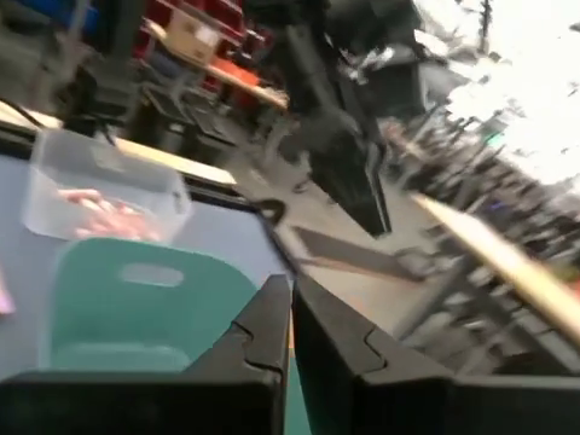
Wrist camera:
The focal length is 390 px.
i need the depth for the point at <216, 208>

~737mm

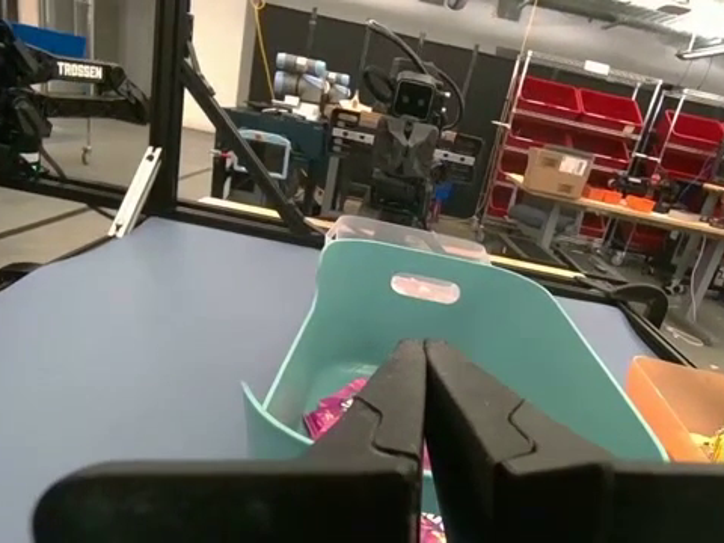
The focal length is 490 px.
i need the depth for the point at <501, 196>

~3961mm

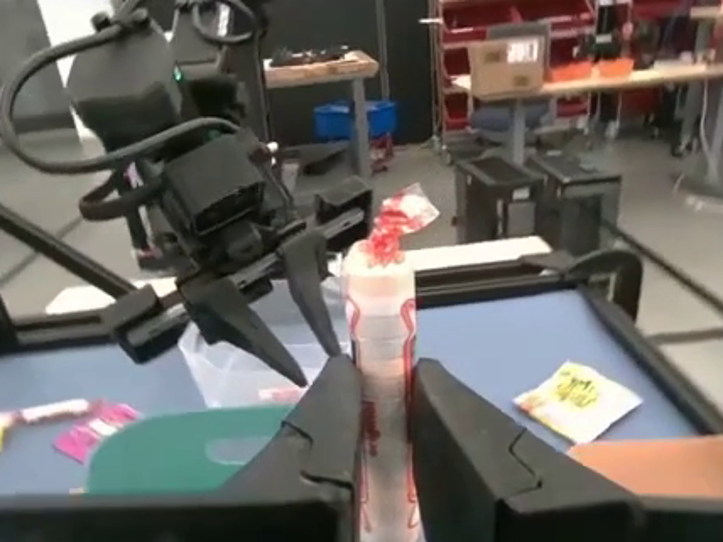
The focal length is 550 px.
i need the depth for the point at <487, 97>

~2756mm

